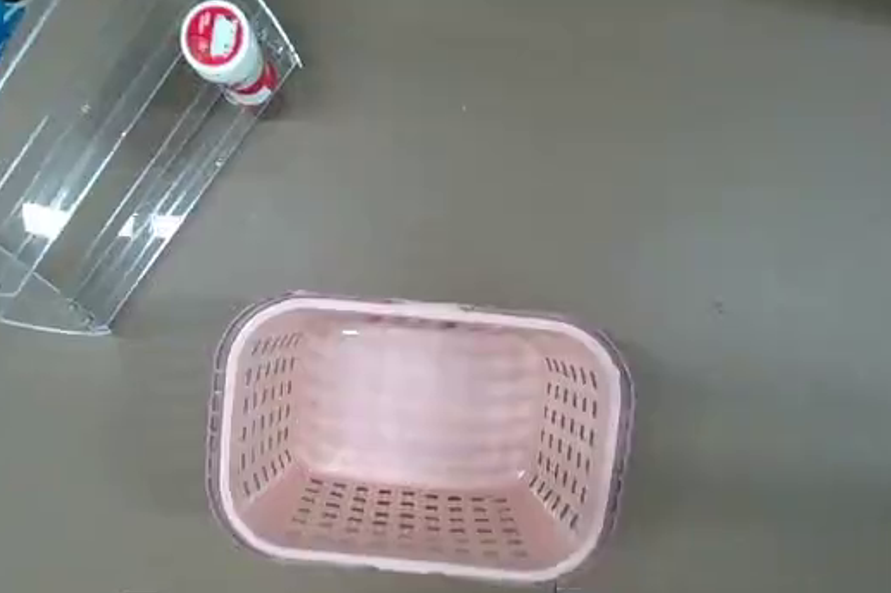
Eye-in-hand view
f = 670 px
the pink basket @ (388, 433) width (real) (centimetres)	19.9
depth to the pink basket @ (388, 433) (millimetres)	652
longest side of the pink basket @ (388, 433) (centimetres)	29.9
